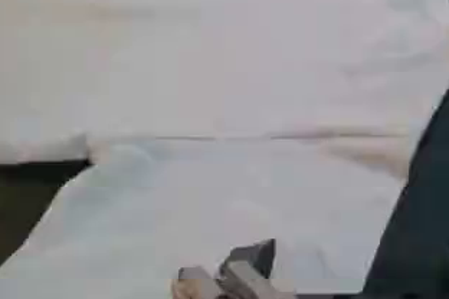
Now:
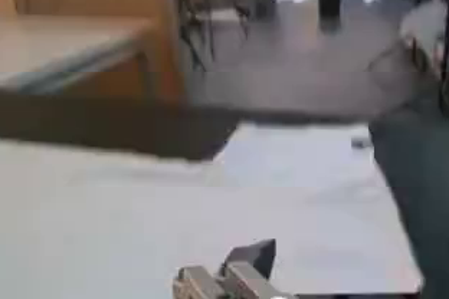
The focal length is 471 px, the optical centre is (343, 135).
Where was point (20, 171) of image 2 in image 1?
out of view
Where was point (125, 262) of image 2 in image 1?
[123, 57]
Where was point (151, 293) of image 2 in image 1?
[157, 77]
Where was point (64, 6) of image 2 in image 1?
out of view
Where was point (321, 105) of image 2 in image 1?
out of view
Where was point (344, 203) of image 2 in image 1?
out of view
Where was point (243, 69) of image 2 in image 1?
out of view
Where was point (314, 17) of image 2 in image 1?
out of view
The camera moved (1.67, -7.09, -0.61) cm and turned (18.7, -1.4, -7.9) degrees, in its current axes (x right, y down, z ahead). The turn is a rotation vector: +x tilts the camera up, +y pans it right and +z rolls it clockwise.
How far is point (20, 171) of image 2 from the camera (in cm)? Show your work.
Match in image 1: out of view, so can't triangulate
Depth ≈ 55.2 cm
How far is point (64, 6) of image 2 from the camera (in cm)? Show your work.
Match in image 1: out of view, so can't triangulate
Depth ≈ 154.0 cm
